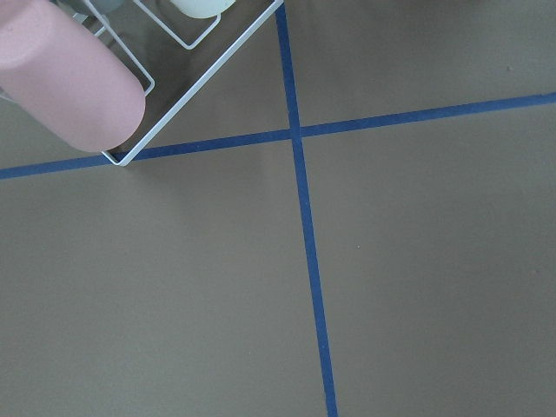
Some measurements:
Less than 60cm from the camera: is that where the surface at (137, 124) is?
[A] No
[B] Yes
B

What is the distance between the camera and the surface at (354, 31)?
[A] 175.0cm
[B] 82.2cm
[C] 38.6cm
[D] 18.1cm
C

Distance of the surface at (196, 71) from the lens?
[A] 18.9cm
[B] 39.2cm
B

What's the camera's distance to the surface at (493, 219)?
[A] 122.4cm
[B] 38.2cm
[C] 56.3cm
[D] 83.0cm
B

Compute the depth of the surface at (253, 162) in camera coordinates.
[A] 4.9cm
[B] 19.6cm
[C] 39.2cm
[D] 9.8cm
C

